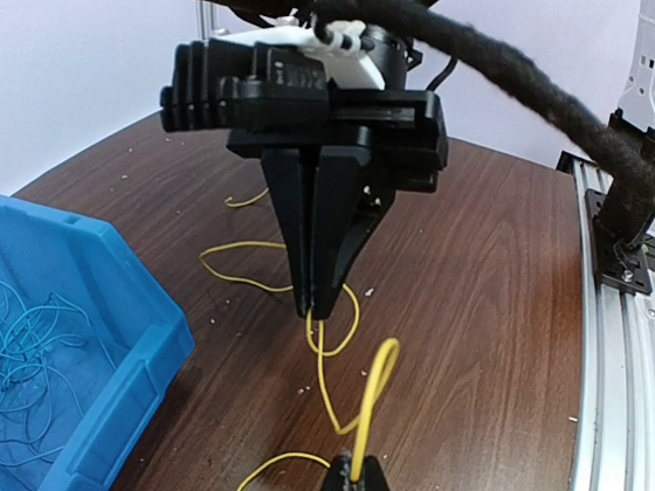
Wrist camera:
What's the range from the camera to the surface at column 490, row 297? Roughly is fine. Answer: 31cm
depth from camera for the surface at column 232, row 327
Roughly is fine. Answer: 28cm
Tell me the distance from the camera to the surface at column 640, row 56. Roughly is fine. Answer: 25cm
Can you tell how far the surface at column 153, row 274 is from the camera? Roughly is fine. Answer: 33cm
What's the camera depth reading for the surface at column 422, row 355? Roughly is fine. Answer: 26cm
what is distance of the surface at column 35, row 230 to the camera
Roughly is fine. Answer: 21cm
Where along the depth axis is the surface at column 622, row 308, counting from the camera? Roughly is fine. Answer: 30cm
